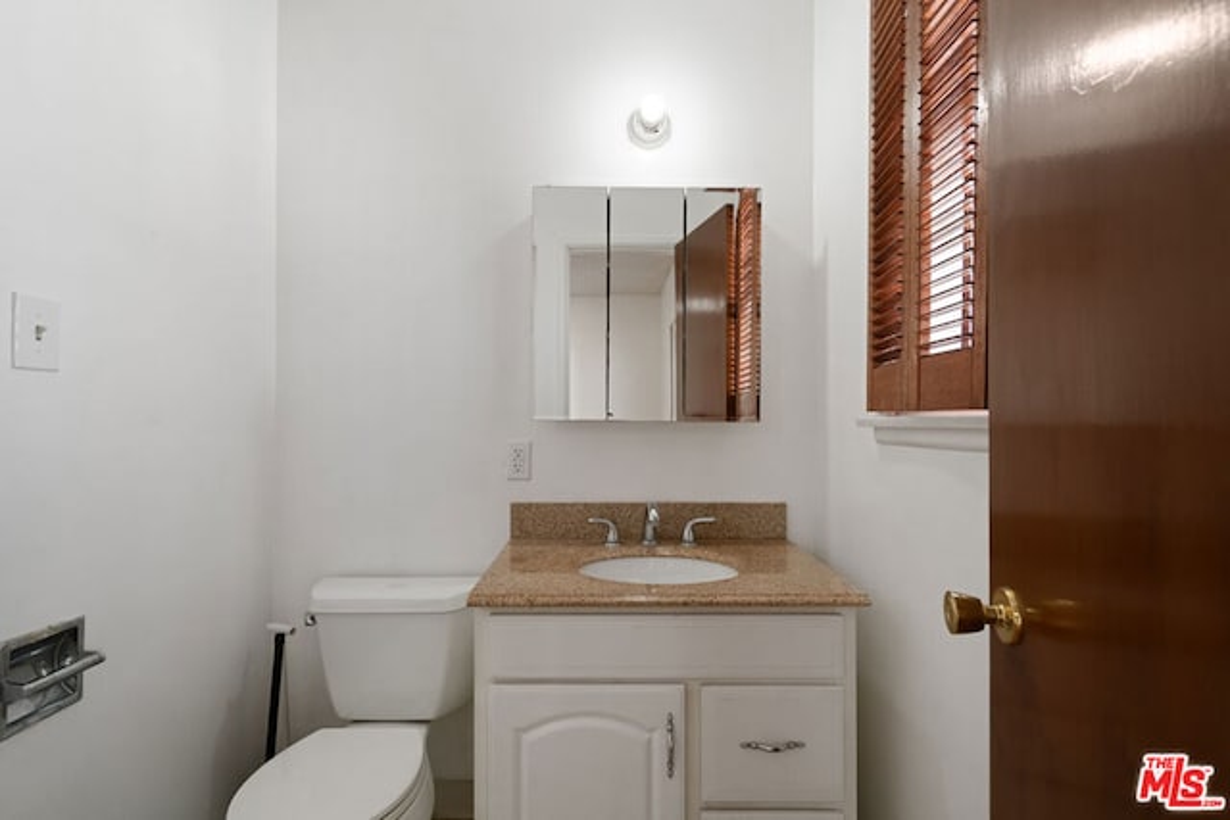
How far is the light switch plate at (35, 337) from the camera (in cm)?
109.0
